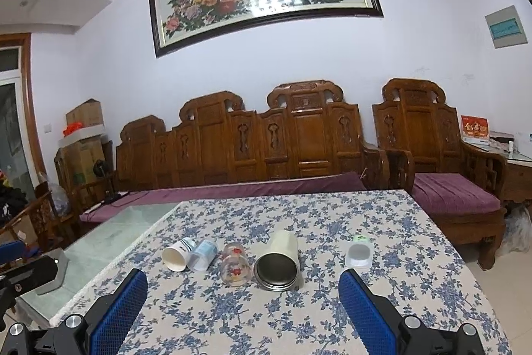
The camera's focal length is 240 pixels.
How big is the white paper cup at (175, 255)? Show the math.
Actual size ≈ 9.2 cm
Edges: (169, 269), (184, 237)
Apparent size = √((184 - 169)² + (269 - 237)²) = 35 px
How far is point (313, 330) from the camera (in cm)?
34.4
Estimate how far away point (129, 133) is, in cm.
194.5
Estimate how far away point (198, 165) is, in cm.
177.3
